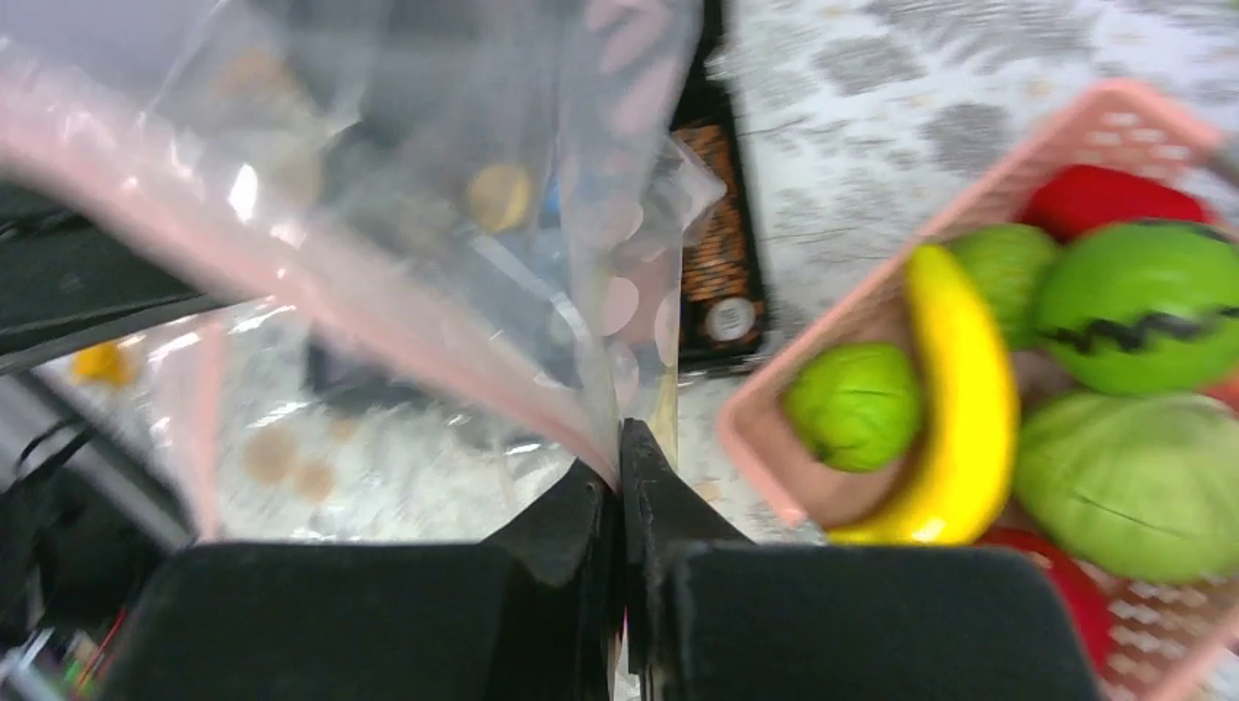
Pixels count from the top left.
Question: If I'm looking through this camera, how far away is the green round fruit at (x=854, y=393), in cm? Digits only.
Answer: 31.9

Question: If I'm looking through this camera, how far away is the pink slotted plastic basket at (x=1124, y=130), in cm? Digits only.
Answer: 34.2

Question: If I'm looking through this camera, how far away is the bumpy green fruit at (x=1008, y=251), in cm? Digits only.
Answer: 32.4

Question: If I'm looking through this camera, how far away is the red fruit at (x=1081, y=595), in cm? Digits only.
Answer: 27.6

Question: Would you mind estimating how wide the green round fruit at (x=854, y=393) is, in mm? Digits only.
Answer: 68

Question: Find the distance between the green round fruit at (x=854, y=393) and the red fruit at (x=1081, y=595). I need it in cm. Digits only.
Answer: 13.0

